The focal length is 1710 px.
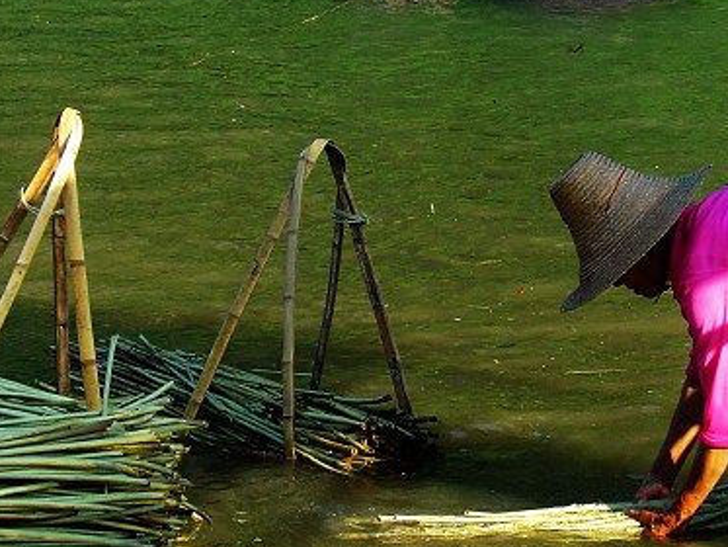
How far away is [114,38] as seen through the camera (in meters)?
9.66

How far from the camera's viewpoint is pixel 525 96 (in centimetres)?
855

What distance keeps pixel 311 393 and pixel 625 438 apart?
0.95 metres

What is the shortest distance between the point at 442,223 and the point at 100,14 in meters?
4.13

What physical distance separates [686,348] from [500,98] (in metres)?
3.21

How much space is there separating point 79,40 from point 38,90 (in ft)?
3.39

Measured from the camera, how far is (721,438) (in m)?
3.75

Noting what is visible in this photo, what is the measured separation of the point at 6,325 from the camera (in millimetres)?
5717

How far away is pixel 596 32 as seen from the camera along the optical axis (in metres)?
9.84

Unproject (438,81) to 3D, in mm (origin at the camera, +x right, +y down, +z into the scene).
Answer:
(385, -995, 8858)

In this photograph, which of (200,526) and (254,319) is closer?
(200,526)

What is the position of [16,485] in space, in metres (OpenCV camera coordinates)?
(-0.76, 0.46, 3.77)

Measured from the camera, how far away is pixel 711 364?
375 centimetres

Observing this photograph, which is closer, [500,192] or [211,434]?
[211,434]

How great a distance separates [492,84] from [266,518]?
4.75 metres

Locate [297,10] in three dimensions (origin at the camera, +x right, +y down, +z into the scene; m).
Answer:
(-0.40, -1.58, 10.36)

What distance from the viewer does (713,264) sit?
12.6 feet

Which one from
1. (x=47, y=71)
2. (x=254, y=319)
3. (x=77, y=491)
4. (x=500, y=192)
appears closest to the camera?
(x=77, y=491)

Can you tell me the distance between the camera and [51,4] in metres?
10.4

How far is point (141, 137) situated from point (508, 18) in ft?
10.1

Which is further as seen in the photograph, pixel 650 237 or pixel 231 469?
pixel 231 469

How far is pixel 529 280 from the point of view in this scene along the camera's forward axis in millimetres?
6130

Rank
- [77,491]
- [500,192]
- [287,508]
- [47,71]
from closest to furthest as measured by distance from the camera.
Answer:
[77,491], [287,508], [500,192], [47,71]
